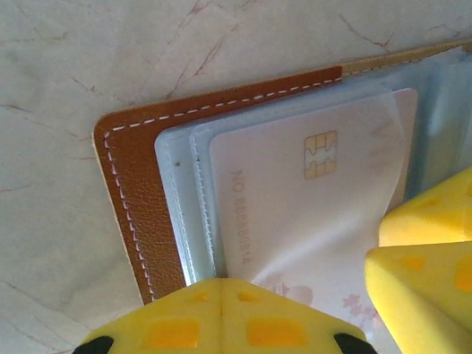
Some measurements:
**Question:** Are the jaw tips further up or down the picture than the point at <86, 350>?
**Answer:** up

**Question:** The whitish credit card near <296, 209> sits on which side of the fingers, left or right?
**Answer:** right

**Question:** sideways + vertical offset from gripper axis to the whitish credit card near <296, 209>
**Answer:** right: 0.7 inches, then up: 0.9 inches

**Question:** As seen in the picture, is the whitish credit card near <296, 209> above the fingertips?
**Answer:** yes

